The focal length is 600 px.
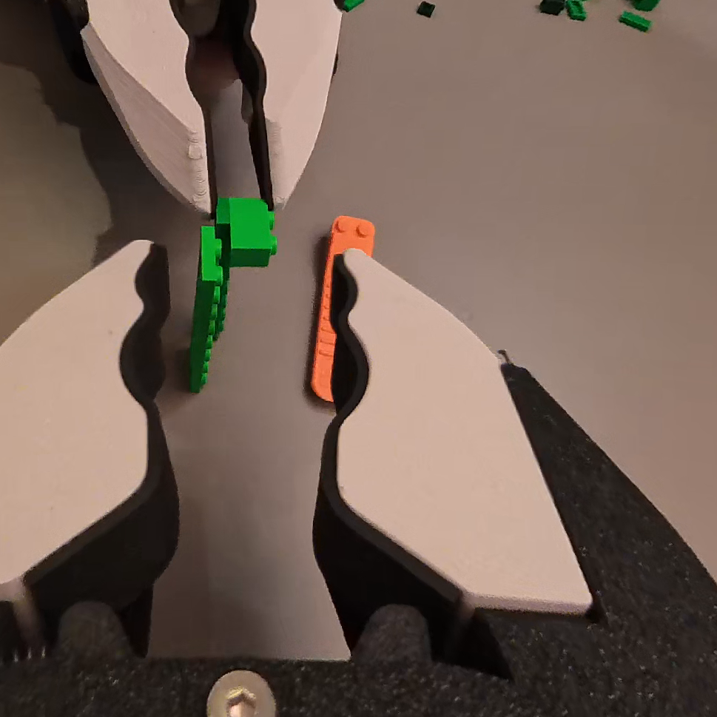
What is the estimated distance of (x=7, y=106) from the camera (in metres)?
0.212

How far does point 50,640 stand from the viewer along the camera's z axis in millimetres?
64

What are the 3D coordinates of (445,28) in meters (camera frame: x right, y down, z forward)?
(0.042, -0.179, 0.314)

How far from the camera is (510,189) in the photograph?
26.8 centimetres

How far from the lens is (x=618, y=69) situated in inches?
13.13

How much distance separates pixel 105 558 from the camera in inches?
2.58

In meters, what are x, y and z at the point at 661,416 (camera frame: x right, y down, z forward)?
(0.099, 0.017, 0.232)

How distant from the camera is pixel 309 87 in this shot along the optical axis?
145 mm

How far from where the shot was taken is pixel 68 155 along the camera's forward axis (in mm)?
210

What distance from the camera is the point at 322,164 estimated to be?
244 millimetres

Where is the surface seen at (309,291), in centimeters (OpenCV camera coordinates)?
(-2.1, -2.6, 21.4)

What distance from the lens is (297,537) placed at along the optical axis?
0.574 ft
